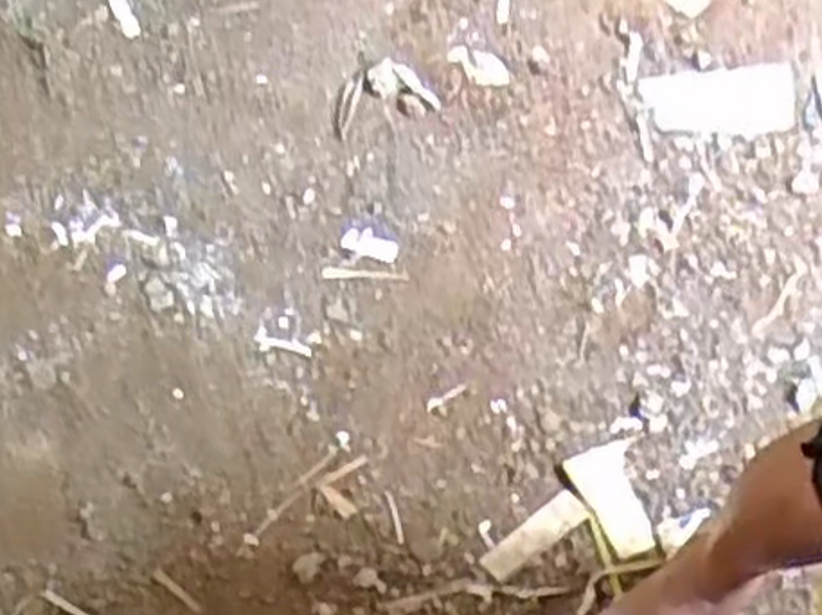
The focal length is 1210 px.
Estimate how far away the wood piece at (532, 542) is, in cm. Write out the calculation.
Edges: (484, 577), (580, 501)
Real span ≈ 12.5 cm
Apparent span = sqrt((580 - 484)^2 + (577 - 501)^2) = 122 px
Distance = focal length * real span / apparent span = 1210 * 12.5 / 122 = 124.0 cm
